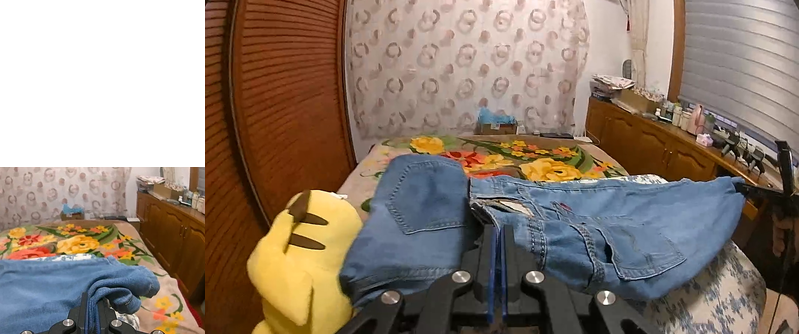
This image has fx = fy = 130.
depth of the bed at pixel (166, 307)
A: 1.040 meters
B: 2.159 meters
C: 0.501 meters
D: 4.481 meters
C
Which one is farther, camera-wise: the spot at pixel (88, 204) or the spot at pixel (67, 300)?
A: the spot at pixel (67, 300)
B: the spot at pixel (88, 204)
B
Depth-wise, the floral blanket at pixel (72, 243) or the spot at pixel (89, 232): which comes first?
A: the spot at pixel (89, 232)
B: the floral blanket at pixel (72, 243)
B
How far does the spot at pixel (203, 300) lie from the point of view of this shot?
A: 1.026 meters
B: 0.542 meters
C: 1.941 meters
A
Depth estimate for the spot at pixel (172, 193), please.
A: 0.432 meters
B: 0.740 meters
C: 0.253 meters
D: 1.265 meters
D
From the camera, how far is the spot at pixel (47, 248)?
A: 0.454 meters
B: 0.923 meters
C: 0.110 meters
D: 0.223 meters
B
